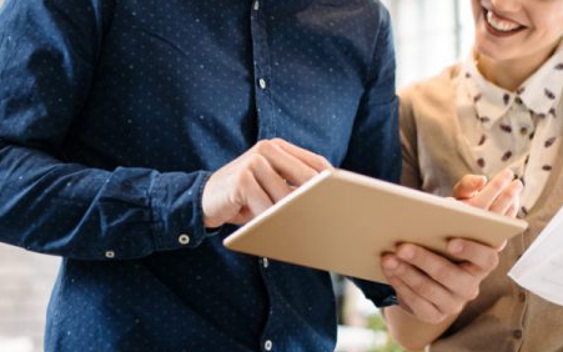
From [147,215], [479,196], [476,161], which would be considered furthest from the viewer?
[476,161]

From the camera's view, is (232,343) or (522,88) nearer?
(232,343)

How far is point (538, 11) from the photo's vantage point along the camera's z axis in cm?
166

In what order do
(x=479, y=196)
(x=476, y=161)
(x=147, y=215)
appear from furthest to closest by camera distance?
(x=476, y=161)
(x=479, y=196)
(x=147, y=215)

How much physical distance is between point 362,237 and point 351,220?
65 mm

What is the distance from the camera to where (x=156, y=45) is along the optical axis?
4.23 ft

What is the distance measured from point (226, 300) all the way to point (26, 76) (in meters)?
0.31

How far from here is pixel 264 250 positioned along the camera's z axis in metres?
1.15

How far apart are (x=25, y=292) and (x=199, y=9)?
19.0ft

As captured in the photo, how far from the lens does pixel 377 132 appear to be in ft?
4.96

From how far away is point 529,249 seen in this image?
1352mm

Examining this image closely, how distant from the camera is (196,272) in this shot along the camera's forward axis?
127 centimetres

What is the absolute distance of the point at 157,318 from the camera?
1.24 m

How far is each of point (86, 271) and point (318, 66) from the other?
374 millimetres

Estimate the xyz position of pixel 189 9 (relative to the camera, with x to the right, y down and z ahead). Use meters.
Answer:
(-0.10, -0.18, 1.33)

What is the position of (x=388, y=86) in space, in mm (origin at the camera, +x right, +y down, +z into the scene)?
(135, -113, 1541)

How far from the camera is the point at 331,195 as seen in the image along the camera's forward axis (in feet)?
3.40

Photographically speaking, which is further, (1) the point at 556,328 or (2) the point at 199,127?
(1) the point at 556,328

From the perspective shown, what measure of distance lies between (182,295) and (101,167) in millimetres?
159

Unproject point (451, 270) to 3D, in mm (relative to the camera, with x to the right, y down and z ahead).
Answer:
(169, 94, 1219)

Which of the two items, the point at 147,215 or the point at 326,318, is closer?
the point at 147,215

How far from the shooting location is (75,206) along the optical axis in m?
1.15

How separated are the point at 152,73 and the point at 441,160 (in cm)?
55
